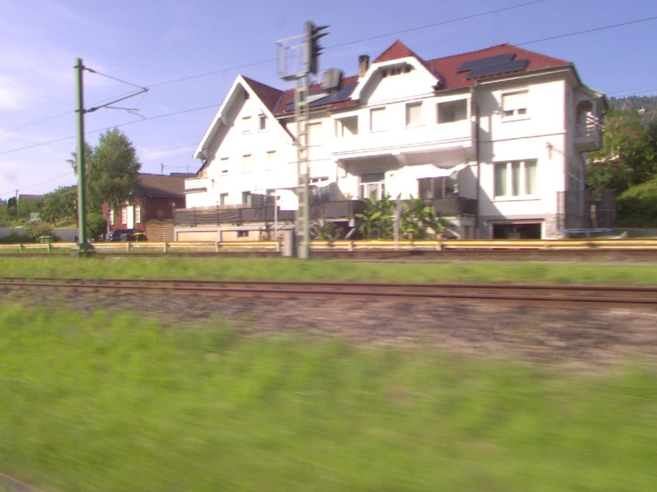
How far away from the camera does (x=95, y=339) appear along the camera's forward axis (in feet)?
23.2

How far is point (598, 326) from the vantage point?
530 centimetres

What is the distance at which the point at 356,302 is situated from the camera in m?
7.35

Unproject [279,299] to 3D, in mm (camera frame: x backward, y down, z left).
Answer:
(-7968, 793, 764)

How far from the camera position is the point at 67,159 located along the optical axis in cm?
5025

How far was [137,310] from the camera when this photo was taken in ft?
26.0

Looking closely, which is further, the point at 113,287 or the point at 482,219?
the point at 482,219

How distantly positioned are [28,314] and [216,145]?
32.7m

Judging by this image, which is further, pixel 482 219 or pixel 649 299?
pixel 482 219

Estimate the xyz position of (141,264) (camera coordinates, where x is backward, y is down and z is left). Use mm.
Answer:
(-16329, 554, 5917)

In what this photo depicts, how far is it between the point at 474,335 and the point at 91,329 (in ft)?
18.4

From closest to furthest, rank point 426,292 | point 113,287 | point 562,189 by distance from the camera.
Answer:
point 426,292, point 113,287, point 562,189

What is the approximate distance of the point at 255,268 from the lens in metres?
13.2

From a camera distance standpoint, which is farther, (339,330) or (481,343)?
(339,330)

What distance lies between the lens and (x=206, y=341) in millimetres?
6613

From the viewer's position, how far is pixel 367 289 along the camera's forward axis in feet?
30.2

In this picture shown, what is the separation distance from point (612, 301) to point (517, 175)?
2370 cm

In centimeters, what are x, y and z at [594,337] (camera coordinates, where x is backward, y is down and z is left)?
(-515, 88, -266)

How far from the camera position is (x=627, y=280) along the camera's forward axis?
8666 millimetres

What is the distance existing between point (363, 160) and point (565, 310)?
27284 mm

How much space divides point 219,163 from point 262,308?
34094mm

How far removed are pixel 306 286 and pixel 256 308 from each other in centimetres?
239

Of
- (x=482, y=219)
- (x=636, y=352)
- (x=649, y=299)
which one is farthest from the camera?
(x=482, y=219)
